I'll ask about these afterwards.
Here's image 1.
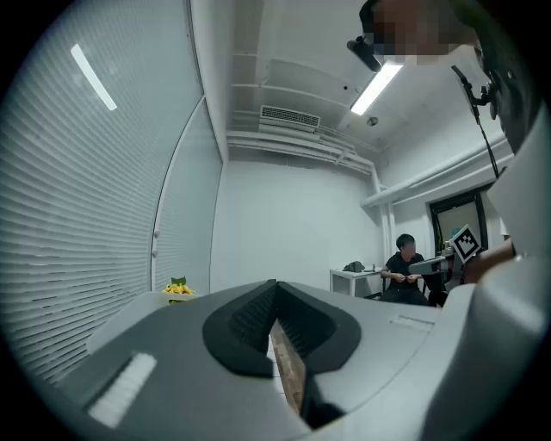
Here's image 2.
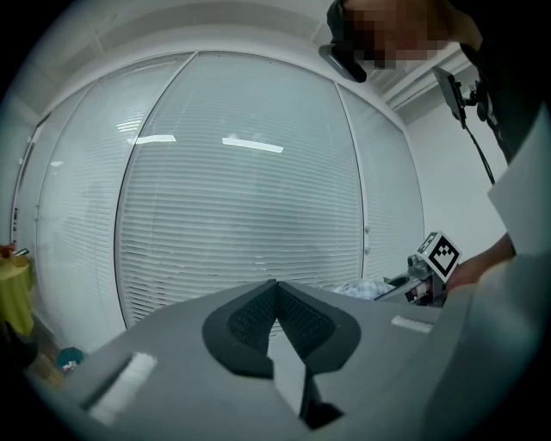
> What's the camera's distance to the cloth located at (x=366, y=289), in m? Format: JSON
{"answer_m": 0.20}
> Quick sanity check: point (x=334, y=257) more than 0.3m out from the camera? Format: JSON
{"answer": true}
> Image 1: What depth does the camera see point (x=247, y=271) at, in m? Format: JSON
{"answer_m": 1.80}
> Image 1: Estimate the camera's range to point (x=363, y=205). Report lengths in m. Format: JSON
{"answer_m": 2.73}
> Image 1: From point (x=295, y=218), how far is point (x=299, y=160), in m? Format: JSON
{"answer_m": 1.33}
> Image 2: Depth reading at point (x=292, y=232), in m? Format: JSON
{"answer_m": 0.50}
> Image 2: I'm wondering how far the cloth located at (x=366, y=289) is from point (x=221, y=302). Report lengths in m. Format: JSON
{"answer_m": 0.26}
